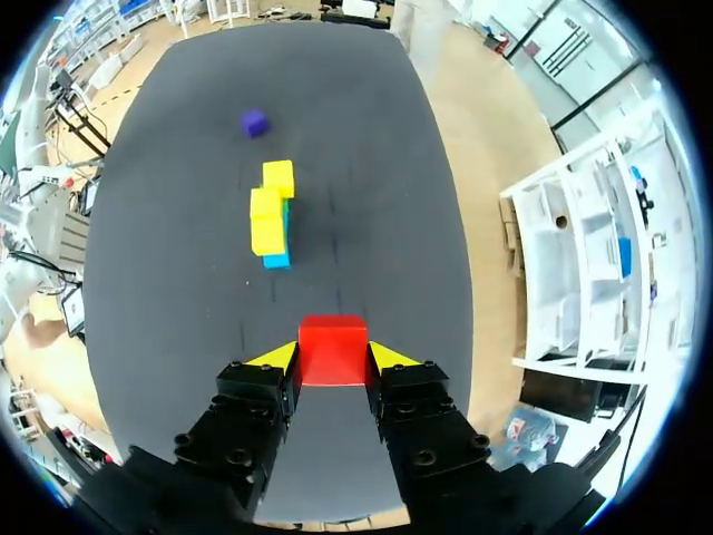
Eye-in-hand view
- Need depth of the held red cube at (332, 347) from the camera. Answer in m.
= 0.097
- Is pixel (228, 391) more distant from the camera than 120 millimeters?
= No.
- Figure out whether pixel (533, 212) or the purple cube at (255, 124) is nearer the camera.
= purple cube at (255, 124)
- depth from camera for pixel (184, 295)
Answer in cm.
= 26.7
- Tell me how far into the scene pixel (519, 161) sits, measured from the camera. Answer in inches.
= 56.3
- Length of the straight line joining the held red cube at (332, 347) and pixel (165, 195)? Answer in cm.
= 35.2
